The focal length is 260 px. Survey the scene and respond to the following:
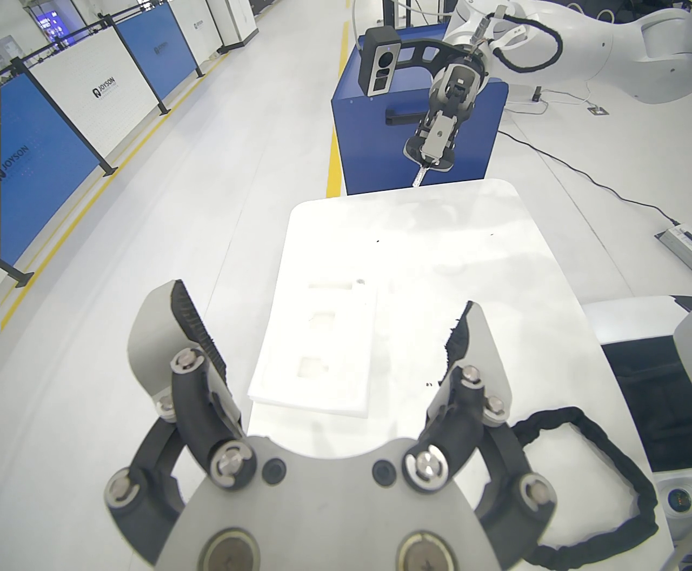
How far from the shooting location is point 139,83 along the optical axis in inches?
121.52

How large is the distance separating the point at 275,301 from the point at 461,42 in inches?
19.14

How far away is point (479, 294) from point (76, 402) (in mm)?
1811

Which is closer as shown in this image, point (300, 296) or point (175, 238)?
point (300, 296)

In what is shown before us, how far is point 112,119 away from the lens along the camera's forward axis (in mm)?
2810

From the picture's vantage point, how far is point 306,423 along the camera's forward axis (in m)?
0.422

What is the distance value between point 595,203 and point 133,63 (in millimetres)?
4874

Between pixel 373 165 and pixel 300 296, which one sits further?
pixel 373 165

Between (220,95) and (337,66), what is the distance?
63.11 inches

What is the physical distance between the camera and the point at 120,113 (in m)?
2.903

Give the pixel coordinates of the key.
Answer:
(420, 176)

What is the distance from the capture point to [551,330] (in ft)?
1.425

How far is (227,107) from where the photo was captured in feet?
9.998

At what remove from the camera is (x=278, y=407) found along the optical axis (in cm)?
44.2

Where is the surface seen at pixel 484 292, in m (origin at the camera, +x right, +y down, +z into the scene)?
(0.299, 0.005, 0.500)

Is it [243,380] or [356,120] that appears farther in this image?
[243,380]

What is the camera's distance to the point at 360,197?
2.402 ft

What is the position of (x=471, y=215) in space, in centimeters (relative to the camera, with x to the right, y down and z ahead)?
(33.8, -18.1, 61.7)
